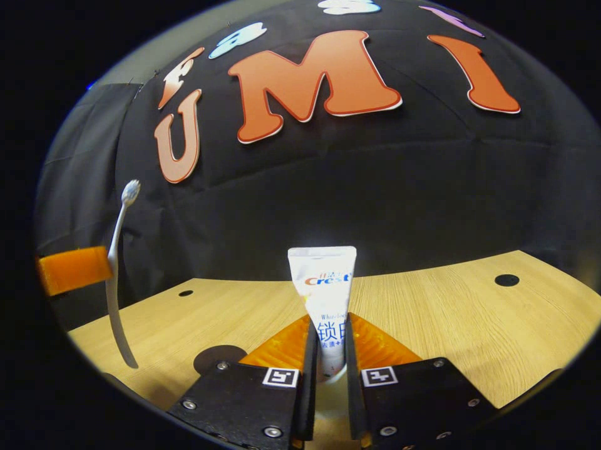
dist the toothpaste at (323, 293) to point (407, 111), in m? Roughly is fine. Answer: That's roughly 0.36 m.
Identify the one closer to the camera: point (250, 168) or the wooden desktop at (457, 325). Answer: The wooden desktop at (457, 325) sits closer.
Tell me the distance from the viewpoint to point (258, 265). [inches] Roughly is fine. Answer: Roughly 19 in.
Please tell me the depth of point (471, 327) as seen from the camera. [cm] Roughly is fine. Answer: I'd estimate 14 cm.
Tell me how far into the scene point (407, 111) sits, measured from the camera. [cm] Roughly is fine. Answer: Estimated at 27 cm.
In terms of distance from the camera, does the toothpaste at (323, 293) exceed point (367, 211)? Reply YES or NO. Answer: NO
